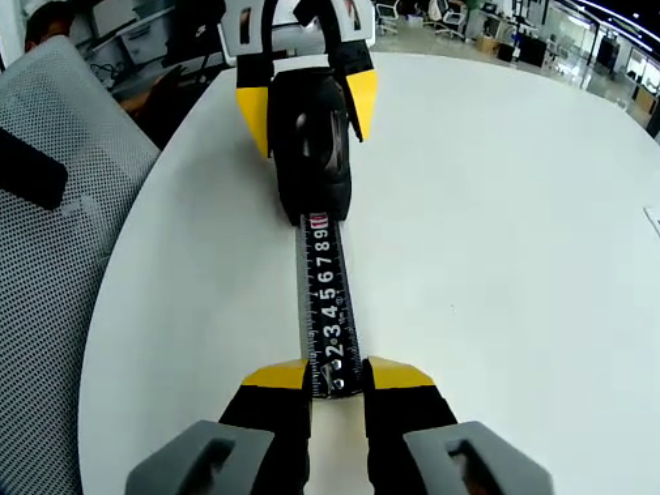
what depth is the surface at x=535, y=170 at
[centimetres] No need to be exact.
21 centimetres
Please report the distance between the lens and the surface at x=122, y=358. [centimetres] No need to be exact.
13 centimetres
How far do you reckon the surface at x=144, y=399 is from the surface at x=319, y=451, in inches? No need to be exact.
4 inches
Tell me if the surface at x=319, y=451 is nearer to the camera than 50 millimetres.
no
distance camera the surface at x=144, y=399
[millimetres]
114 millimetres
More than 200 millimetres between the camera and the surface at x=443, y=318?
no
